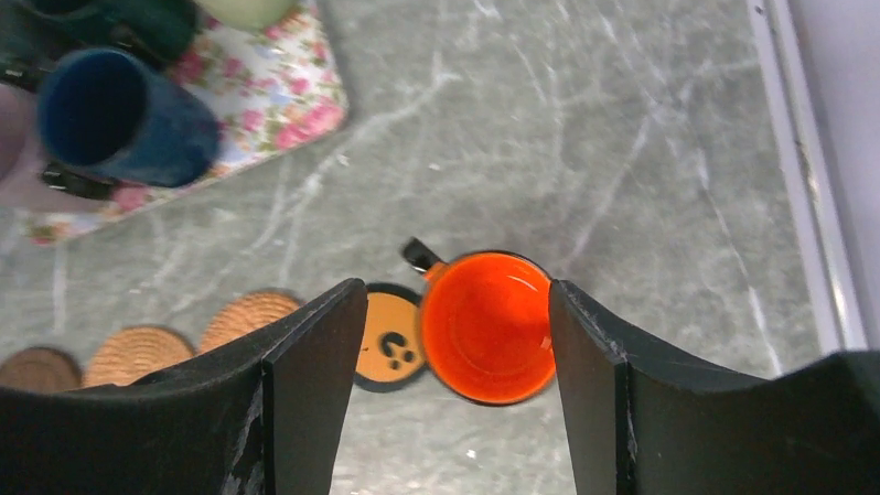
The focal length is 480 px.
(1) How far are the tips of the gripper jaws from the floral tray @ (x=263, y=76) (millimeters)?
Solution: roughly 350 millimeters
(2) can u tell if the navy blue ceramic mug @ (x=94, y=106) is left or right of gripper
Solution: left
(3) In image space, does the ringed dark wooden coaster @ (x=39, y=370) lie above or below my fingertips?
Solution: below
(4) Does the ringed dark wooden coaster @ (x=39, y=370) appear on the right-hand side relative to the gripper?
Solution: no
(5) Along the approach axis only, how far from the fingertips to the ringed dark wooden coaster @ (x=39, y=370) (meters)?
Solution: roughly 0.078 meters
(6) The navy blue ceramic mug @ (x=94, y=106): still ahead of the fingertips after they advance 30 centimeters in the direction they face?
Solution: no
